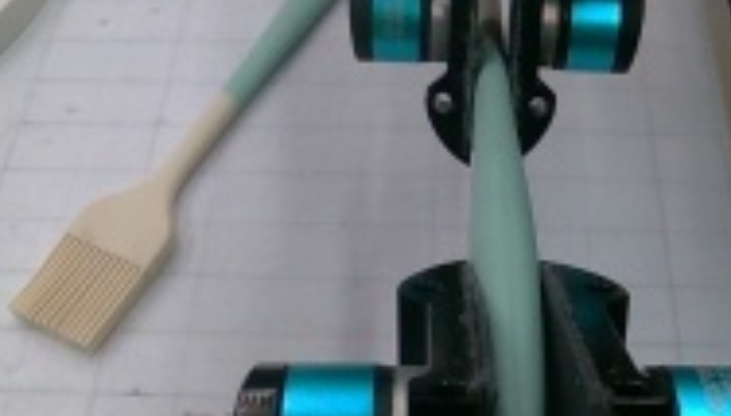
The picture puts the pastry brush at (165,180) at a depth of 274mm.
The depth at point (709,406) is 76mm.
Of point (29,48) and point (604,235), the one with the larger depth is point (29,48).
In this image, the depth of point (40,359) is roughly 247mm.
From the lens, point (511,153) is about 115mm away.
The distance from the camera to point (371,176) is 276mm.
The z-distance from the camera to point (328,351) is 242mm.
